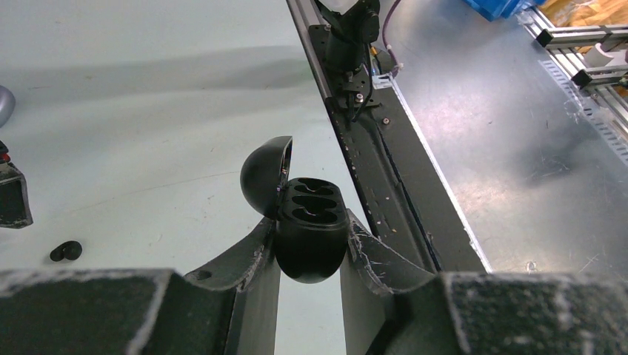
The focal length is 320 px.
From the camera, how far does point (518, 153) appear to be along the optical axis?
0.498 meters

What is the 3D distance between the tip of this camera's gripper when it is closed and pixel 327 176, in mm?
282

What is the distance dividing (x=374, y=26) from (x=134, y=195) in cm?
37.6

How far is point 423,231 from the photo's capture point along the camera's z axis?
1.321ft

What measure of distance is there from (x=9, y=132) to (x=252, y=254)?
48.4 centimetres

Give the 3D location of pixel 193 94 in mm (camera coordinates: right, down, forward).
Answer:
(-181, -123, 467)

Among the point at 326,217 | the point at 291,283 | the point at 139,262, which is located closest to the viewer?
the point at 291,283

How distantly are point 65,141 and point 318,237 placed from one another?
44.3cm

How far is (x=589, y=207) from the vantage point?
465mm

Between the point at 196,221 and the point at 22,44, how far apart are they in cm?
39.7

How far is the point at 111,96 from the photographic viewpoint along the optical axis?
0.444 m

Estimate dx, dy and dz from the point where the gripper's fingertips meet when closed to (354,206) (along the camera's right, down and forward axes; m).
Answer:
(0.050, 0.018, 0.262)

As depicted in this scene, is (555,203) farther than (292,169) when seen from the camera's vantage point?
Yes

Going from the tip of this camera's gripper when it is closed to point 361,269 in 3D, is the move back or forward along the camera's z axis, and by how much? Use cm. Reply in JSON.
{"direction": "back", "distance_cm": 6.7}

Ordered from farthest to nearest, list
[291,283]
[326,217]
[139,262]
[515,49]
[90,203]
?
1. [515,49]
2. [90,203]
3. [139,262]
4. [326,217]
5. [291,283]

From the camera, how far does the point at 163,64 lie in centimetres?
48.8

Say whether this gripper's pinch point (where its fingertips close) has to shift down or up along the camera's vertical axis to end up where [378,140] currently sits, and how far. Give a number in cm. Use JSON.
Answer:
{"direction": "up", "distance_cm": 7.3}

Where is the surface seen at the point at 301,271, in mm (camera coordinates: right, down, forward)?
(-4, 23, 79)

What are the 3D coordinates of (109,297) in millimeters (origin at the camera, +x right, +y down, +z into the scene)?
(-21, 12, 32)

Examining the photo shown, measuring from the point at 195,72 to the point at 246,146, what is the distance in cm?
16.2

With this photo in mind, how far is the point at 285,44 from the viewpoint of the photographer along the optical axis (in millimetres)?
552

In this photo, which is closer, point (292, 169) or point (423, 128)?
point (292, 169)

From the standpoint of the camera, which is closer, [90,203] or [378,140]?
[90,203]

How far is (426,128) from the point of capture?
0.495 metres

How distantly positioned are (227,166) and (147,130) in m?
0.121

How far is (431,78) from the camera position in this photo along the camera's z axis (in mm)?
557

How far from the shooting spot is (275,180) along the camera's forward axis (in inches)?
4.14
